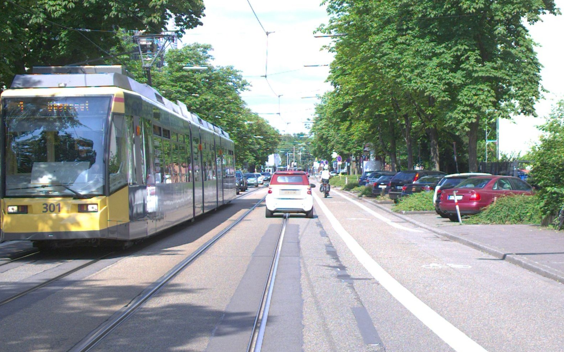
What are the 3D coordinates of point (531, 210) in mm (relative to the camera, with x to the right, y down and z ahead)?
(7051, 966, 34612)

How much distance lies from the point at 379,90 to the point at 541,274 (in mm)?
52693

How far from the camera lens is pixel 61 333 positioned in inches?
461

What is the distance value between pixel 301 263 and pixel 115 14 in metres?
27.6

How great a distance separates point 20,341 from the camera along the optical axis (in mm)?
11051

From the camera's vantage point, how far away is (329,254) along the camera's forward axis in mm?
22645

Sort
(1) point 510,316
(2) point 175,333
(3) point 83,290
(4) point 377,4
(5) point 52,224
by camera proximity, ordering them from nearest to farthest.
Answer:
(2) point 175,333 → (1) point 510,316 → (3) point 83,290 → (5) point 52,224 → (4) point 377,4

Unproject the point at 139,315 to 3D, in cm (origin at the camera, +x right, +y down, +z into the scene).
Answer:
(-153, 148, 1314)

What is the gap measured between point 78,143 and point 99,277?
29.8ft

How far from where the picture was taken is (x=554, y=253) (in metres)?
21.7

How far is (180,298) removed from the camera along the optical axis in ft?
48.5

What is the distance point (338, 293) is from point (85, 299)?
10.4 feet

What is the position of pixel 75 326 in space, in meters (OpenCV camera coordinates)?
(-2.04, 1.48, 12.14)

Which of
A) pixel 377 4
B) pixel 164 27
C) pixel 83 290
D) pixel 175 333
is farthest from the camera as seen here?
pixel 377 4

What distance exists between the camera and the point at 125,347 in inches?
422

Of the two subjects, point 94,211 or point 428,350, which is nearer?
point 428,350

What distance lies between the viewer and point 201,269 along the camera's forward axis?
1916 cm

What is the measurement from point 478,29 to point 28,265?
90.2 feet

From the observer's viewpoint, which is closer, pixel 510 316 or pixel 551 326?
pixel 551 326

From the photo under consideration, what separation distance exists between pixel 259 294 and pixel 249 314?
2255 mm

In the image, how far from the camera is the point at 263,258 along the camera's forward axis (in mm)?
21459

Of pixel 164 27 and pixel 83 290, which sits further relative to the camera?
pixel 164 27

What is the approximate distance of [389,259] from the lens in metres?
21.3
